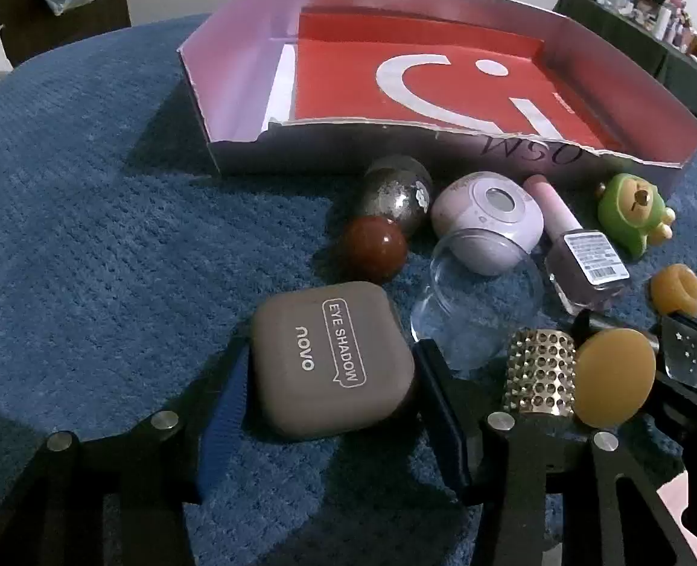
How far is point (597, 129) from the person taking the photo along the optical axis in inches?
9.49

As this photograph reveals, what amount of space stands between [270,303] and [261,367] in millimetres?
22

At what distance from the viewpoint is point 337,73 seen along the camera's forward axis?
25.1cm

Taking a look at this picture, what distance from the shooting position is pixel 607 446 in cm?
6.4

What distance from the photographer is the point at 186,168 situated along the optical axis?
177 millimetres

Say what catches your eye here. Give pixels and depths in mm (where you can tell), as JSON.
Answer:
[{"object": "studded cylinder", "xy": [538, 372], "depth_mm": 108}, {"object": "shallow box", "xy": [236, 49], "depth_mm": 198}, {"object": "brown eye shadow case", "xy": [330, 360], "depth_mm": 108}, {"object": "red ball", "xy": [375, 248], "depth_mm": 132}, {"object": "metallic ball", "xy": [396, 190], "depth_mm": 143}, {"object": "glass jar", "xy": [475, 302]}]

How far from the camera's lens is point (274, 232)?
15.7cm

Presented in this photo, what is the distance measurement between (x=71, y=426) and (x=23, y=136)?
257 millimetres

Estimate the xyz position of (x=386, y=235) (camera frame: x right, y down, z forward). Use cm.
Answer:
(1.4, -1.7, 13.4)

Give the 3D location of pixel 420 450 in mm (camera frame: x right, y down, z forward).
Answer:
(23, 54, 111)

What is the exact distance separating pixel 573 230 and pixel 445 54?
24.1 cm

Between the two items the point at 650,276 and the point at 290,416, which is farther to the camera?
the point at 650,276

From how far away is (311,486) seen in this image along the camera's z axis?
0.102 metres

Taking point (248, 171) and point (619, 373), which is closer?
point (619, 373)

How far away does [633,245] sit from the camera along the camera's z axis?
0.158 metres

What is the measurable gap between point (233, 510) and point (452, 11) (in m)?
0.400

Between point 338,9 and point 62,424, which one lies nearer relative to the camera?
point 62,424

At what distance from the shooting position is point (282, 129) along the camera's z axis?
0.462ft
